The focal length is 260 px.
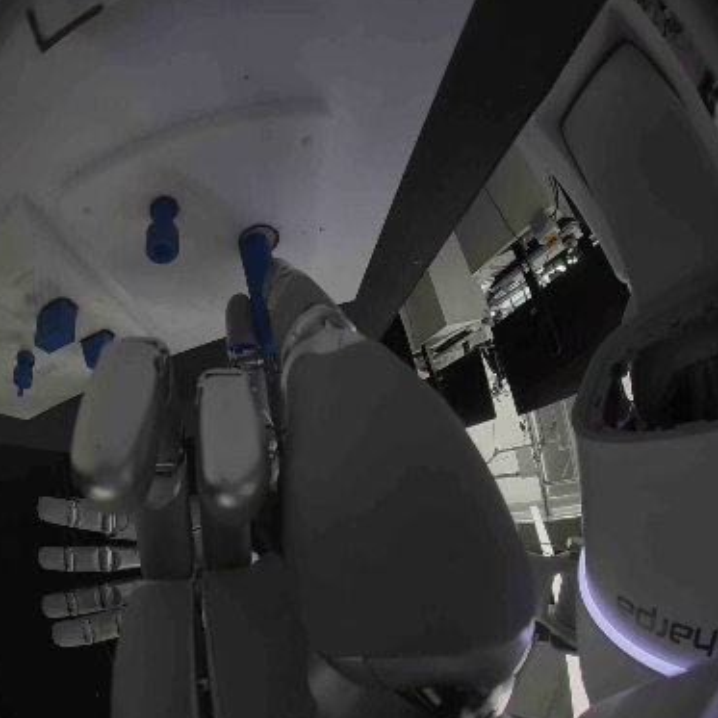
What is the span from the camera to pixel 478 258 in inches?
39.39

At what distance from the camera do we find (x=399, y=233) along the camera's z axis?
0.193 metres

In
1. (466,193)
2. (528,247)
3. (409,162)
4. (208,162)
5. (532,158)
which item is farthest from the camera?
(528,247)

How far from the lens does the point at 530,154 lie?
2.188 ft

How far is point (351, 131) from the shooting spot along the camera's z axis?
0.101 metres

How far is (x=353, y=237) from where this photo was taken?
172 mm

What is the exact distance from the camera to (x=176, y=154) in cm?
6.9

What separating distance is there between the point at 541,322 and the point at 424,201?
105.4 cm

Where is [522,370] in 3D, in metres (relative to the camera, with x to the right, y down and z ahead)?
(0.739, 0.029, 1.052)

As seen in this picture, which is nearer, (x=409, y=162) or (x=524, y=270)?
(x=409, y=162)

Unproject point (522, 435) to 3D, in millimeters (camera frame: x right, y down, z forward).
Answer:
(2295, 805, 3180)

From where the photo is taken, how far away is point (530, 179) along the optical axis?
68.9cm

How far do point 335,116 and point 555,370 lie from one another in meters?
1.167

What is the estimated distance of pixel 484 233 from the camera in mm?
936

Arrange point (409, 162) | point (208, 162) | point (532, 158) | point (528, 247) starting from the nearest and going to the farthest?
point (208, 162), point (409, 162), point (532, 158), point (528, 247)

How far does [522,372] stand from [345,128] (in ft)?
3.988

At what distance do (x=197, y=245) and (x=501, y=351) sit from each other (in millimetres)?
1260

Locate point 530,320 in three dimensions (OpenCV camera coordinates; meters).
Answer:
(0.746, -0.145, 1.004)

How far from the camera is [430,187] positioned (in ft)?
0.515

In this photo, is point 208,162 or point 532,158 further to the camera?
point 532,158

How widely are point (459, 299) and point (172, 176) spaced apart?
1648mm

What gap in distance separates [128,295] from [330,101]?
13.2 centimetres
